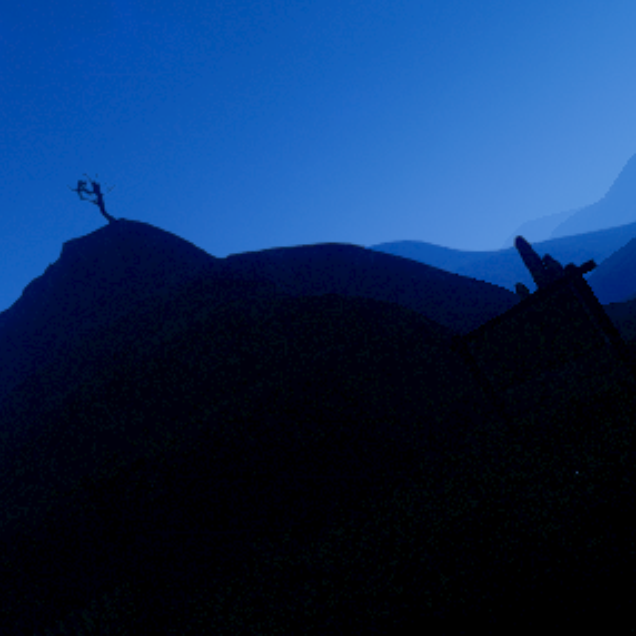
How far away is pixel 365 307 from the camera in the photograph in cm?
2181

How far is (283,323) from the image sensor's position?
22.3 meters

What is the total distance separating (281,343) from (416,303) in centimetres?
1909

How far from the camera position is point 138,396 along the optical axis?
2052cm

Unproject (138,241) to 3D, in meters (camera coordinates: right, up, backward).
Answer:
(-11.01, 4.73, -43.38)

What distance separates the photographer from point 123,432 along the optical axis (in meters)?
19.9

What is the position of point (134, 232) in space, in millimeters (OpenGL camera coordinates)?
(-11472, 5358, -44121)

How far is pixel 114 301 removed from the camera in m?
39.1

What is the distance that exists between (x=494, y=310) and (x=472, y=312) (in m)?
1.40

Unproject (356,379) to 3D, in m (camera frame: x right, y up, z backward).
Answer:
(0.93, -1.59, -18.70)

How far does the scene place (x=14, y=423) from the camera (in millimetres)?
27623

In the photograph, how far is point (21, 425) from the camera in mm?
26951

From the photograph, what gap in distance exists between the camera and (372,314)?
21.4m

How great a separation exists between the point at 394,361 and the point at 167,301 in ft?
48.3

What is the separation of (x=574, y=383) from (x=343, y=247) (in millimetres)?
25690

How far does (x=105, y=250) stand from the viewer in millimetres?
44402
